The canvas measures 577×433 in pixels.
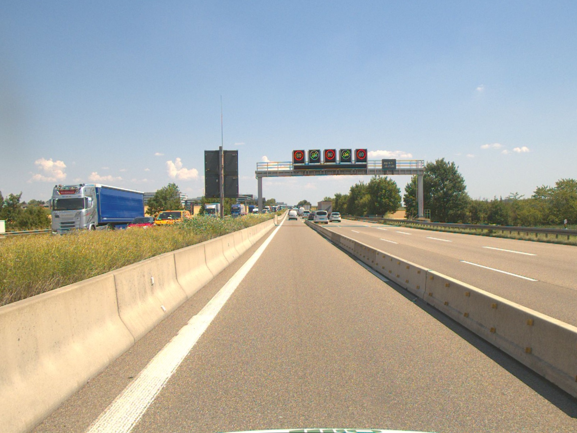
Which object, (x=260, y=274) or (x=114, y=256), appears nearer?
(x=114, y=256)

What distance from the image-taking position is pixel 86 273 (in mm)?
6838

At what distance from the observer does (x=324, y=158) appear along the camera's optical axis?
70.8m

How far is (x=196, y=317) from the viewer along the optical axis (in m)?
8.75

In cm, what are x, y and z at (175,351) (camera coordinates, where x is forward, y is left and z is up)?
(660, 127, -145)

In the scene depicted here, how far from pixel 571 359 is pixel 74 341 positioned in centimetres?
448

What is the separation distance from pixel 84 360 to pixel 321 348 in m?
2.61

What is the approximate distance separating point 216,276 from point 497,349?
864cm

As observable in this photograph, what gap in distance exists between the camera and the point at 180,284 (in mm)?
10392

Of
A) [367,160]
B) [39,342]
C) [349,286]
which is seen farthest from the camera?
[367,160]

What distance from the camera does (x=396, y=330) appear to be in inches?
306

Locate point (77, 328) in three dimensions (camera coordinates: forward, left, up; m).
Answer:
(5.53, 1.98, -1.00)

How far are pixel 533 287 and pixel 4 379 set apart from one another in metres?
11.1

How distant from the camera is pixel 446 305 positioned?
9086 mm

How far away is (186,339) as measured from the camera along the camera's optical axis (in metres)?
7.20

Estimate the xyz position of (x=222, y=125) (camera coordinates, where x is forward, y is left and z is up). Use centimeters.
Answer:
(3143, 354, 469)

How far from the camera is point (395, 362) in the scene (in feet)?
20.1

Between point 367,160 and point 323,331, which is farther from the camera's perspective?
point 367,160

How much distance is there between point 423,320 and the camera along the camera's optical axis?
839 centimetres

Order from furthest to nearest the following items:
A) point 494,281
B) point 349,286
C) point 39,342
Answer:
point 494,281, point 349,286, point 39,342

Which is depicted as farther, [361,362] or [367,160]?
[367,160]

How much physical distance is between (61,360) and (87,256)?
8.12 ft

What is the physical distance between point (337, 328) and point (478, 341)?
73.2 inches
